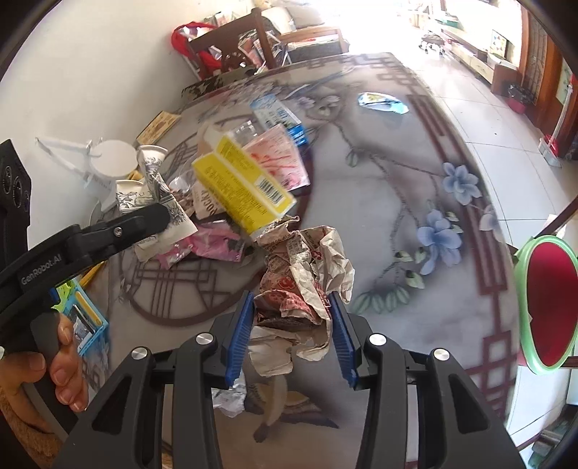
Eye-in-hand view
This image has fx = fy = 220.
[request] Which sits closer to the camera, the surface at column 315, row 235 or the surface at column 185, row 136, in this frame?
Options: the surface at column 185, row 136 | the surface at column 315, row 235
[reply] the surface at column 315, row 235
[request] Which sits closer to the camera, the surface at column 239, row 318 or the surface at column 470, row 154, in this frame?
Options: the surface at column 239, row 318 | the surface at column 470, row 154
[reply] the surface at column 239, row 318
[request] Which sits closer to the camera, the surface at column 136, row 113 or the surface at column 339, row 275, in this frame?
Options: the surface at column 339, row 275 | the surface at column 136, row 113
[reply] the surface at column 339, row 275
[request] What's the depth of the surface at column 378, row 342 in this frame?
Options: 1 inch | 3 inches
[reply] 3 inches
